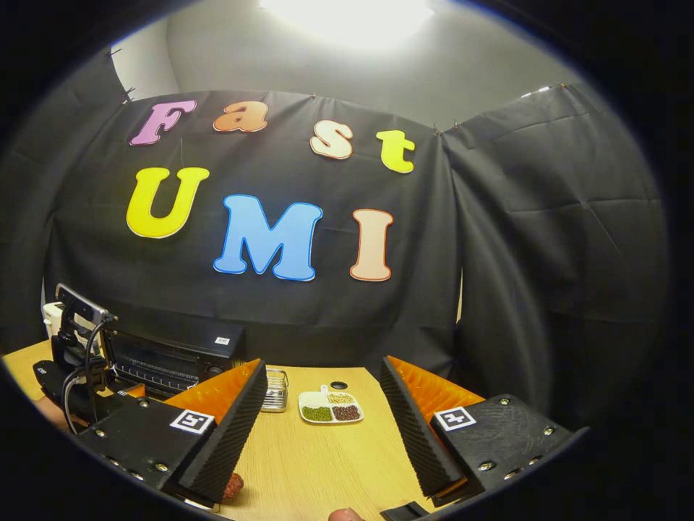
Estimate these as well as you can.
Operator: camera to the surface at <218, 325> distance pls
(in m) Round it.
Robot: 0.52
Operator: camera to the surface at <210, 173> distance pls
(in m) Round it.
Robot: 0.70
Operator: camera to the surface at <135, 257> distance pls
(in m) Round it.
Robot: 0.57
